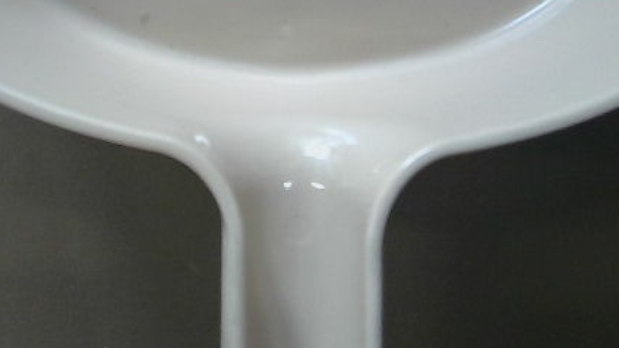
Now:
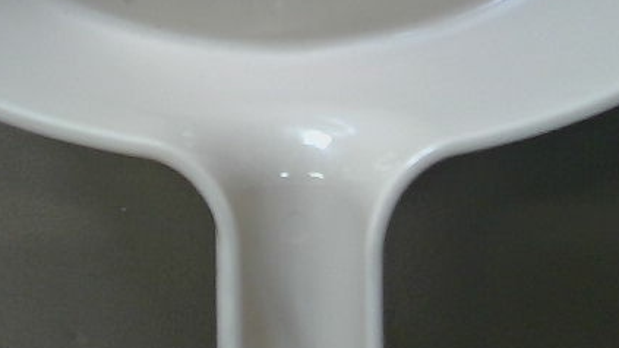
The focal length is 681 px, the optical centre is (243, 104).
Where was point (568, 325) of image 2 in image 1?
out of view
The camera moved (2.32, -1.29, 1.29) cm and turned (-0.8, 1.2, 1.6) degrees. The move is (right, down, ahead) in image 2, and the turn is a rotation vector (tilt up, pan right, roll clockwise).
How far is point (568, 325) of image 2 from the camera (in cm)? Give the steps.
In image 1: out of view, so can't triangulate
Depth by eye ≈ 19.8 cm
